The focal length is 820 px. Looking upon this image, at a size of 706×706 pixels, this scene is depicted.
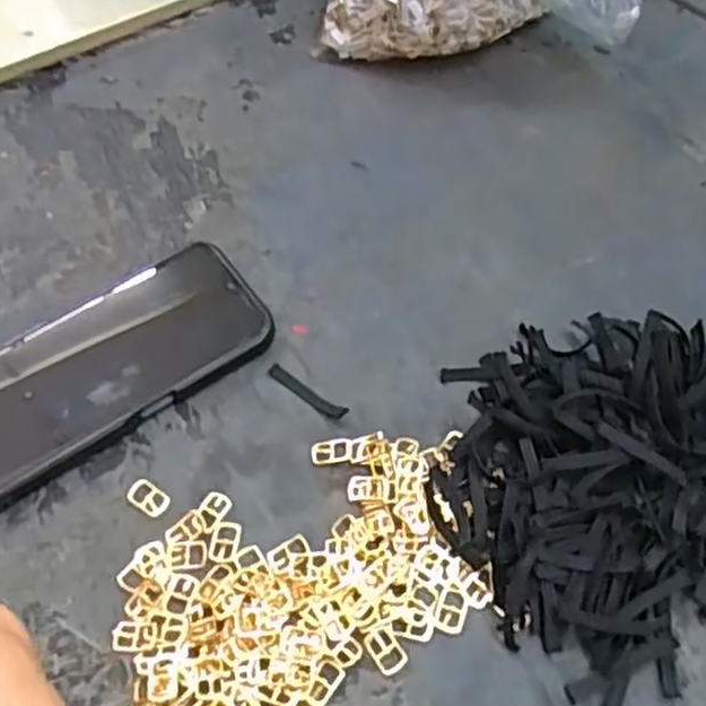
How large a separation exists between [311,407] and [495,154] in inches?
7.29

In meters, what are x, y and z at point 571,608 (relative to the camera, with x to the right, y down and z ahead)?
(0.086, 0.100, 0.319)

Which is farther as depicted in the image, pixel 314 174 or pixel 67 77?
pixel 67 77

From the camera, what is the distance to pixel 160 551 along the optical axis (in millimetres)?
357

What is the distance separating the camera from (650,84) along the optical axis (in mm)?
490

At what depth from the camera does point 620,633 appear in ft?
1.021

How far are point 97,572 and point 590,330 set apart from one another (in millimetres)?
250

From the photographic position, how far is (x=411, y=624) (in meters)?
0.330

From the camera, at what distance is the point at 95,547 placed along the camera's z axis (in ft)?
1.193

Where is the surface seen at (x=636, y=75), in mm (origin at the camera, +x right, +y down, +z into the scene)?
(177, -174, 495)

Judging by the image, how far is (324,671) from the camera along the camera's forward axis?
323mm

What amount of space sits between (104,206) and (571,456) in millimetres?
299

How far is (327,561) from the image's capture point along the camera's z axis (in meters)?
0.345

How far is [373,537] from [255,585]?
0.052 meters

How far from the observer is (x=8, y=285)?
45.5 cm

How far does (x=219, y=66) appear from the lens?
537 millimetres

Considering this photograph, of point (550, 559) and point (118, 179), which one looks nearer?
point (550, 559)

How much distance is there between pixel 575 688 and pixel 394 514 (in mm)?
99

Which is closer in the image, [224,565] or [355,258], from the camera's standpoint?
[224,565]

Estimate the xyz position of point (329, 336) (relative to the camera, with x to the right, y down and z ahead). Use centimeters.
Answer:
(-1.1, -0.9, 41.3)

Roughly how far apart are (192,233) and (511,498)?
0.236 metres

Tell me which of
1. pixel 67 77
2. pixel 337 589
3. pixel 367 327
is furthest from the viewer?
pixel 67 77

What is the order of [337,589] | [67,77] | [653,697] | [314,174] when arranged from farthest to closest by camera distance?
[67,77] → [314,174] → [337,589] → [653,697]
